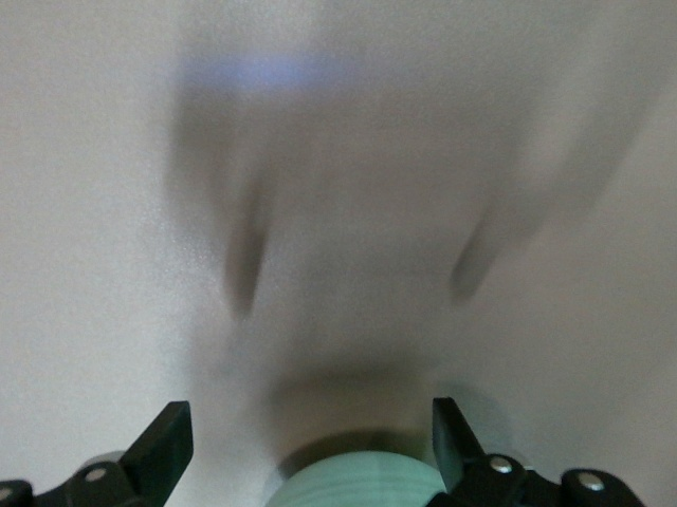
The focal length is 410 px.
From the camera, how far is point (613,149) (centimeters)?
approximately 14.3cm
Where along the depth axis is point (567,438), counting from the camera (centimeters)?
approximately 22.5cm
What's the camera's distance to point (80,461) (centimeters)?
approximately 21.2cm
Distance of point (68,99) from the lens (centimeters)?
approximately 12.5cm
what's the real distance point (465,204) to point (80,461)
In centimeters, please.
approximately 23.0cm
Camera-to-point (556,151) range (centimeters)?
approximately 14.2cm
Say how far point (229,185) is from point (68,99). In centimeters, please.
approximately 5.4cm
